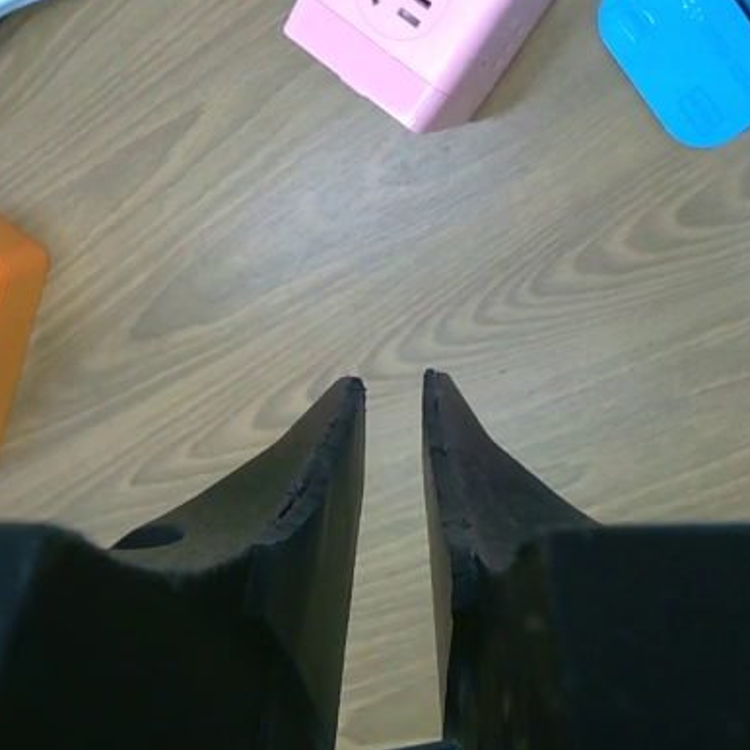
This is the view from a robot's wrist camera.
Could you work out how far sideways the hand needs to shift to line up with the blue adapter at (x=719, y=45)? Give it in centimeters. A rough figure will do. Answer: 10 centimeters to the right, approximately.
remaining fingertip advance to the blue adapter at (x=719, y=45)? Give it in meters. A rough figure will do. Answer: The blue adapter at (x=719, y=45): 0.14 meters.
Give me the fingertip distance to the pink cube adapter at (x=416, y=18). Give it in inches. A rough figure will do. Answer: 5 inches.
